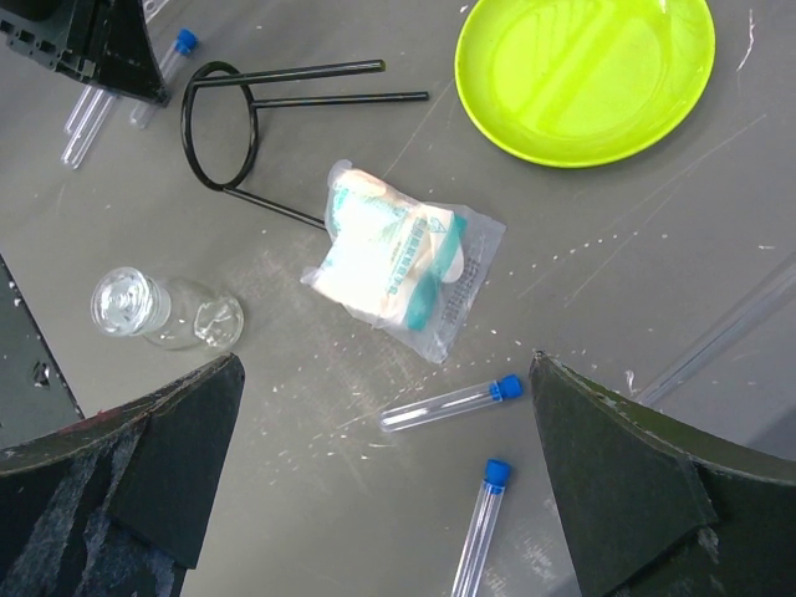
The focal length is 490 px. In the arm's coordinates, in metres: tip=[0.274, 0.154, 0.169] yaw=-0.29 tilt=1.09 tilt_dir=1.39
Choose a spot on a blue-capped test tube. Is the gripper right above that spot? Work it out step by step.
Blue-capped test tube: at (463, 401)
Spot straight below the gripper: (443, 387)
Gap right in the image ≈ 0.012 m
Gap up in the image ≈ -0.009 m
Image right, in the arm's axes = (cos(yaw), sin(yaw)) = (cos(-0.29), sin(-0.29)) = (0.958, -0.286)
Image up, in the arm's axes = (-sin(yaw), cos(yaw)) = (0.286, 0.958)
Move = gap right × image right + gap up × image up = 0.012 × (0.958, -0.286) + (-0.009) × (0.286, 0.958) = (0.009, -0.012) m
New position = tip + move = (0.274, 0.154) + (0.009, -0.012) = (0.283, 0.142) m
Length of the move = √(0.009² + (-0.012)²) = 0.015 m
Lined up (within 0.02 m)? 0.015 < 0.02, so yes
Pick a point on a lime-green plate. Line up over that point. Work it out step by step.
Lime-green plate: at (573, 83)
Spot straight below the gripper: (443, 387)
Gap right in the image ≈ 0.090 m
Gap up in the image ≈ 0.190 m
Image right, in the arm's axes = (cos(yaw), sin(yaw)) = (cos(-0.29), sin(-0.29)) = (0.958, -0.286)
Image up, in the arm's axes = (-sin(yaw), cos(yaw)) = (0.286, 0.958)
Move = gap right × image right + gap up × image up = 0.090 × (0.958, -0.286) + 0.190 × (0.286, 0.958) = (0.141, 0.156) m
New position = tip + move = (0.274, 0.154) + (0.141, 0.156) = (0.415, 0.310) m
Length of the move = √(0.141² + 0.156²) = 0.210 m
Lined up already (within 0.02 m)? 0.210 ≥ 0.02, so no
